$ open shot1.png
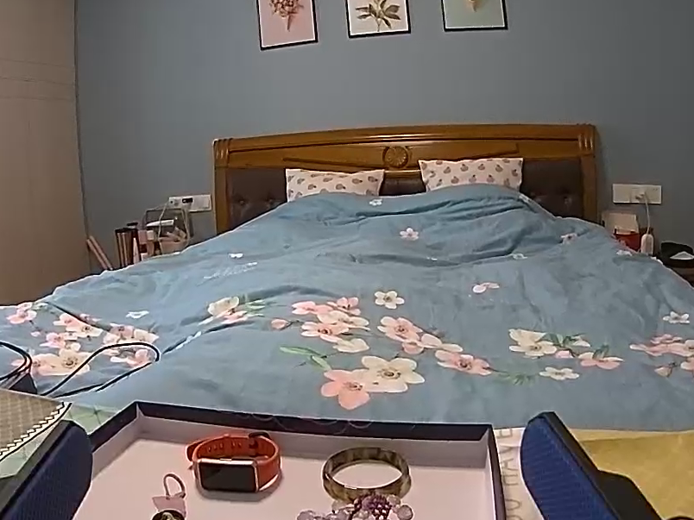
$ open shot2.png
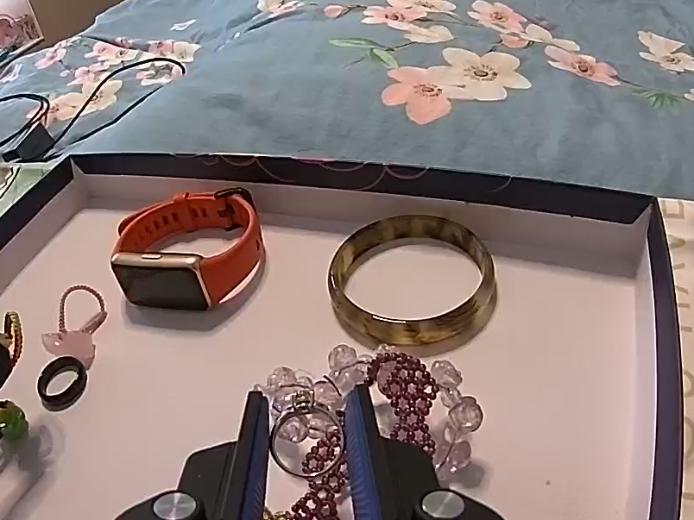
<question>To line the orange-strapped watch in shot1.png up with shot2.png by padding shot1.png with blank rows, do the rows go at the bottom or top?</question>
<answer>Bottom</answer>
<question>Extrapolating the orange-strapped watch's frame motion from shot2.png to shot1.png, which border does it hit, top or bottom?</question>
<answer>Bottom</answer>
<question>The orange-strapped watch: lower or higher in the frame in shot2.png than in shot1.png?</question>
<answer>Higher</answer>
